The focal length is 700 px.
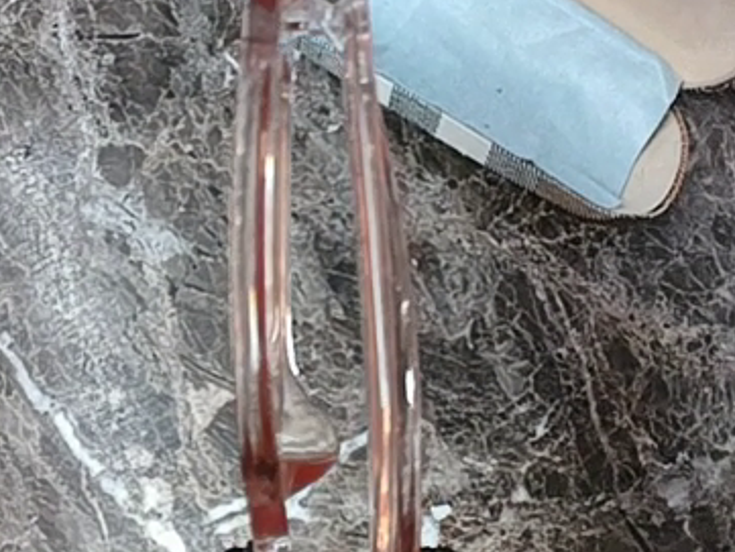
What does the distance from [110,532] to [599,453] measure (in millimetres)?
156

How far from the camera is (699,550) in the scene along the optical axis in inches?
7.87

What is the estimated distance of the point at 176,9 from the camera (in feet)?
0.756

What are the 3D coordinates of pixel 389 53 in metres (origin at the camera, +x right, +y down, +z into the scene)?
(0.007, -0.067, 0.203)

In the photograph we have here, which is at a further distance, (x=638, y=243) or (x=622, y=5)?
(x=638, y=243)

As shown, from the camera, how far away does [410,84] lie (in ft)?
0.638

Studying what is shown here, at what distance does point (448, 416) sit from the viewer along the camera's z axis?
209 mm

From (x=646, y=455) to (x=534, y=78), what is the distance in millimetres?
124

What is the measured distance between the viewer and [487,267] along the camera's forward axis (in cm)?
21.5

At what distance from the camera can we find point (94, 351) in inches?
8.39

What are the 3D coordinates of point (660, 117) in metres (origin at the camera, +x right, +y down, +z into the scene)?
(0.092, -0.048, 0.202)

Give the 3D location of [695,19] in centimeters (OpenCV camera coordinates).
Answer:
(9.7, -7.3, 18.0)

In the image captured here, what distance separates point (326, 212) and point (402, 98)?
0.150 feet

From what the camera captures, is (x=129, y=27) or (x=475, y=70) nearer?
(x=475, y=70)

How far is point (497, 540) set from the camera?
0.203m

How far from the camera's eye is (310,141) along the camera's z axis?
8.75 inches

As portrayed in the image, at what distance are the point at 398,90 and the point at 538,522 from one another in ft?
0.446

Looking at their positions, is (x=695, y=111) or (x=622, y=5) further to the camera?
(x=695, y=111)

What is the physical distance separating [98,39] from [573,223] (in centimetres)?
17.7

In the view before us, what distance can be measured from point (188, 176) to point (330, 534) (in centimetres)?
12.2

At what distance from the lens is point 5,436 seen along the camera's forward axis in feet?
0.687
